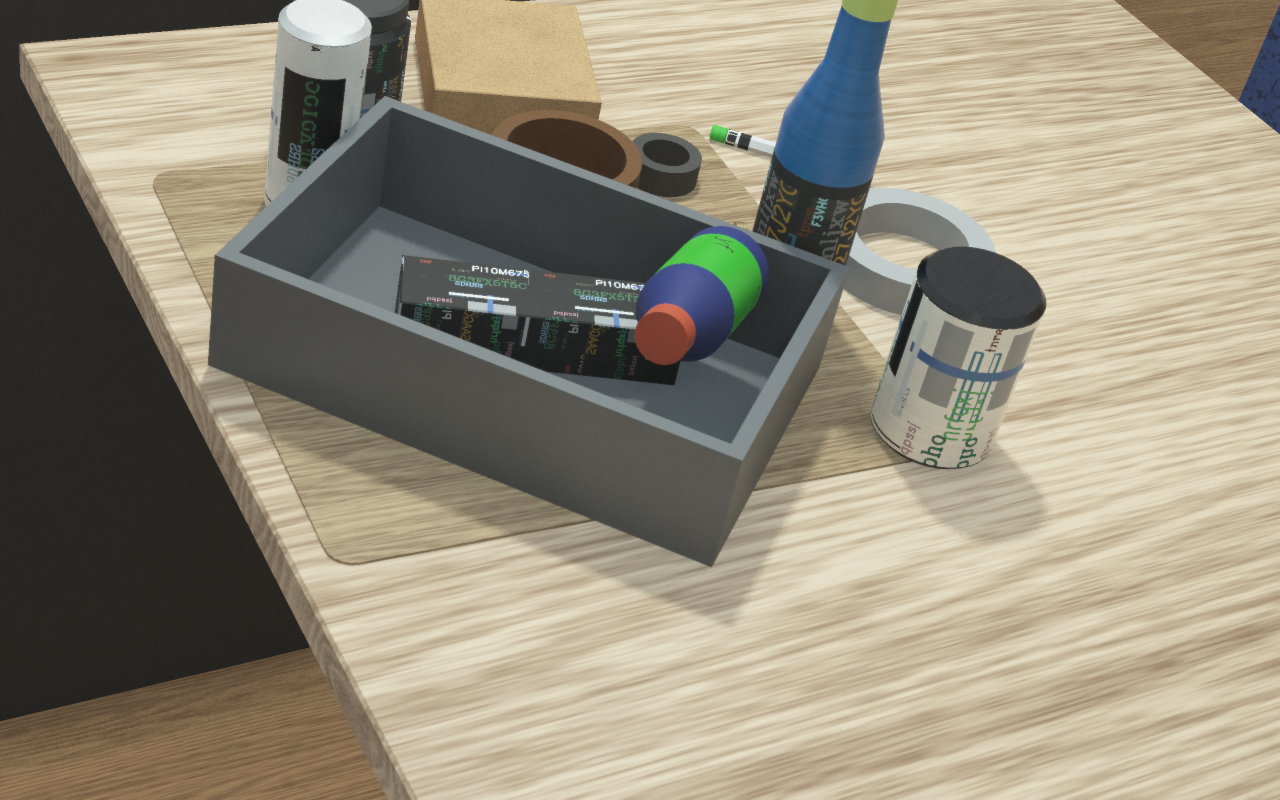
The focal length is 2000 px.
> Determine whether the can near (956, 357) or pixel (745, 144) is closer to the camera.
The can near (956, 357).
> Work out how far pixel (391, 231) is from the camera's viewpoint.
Roughly 4.0ft.
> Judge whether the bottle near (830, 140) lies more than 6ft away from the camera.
No.
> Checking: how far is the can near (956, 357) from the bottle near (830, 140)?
Roughly 0.5ft.
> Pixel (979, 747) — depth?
Roughly 3.2ft.
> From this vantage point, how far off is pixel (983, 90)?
Roughly 5.0ft.
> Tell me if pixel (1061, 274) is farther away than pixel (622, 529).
Yes.
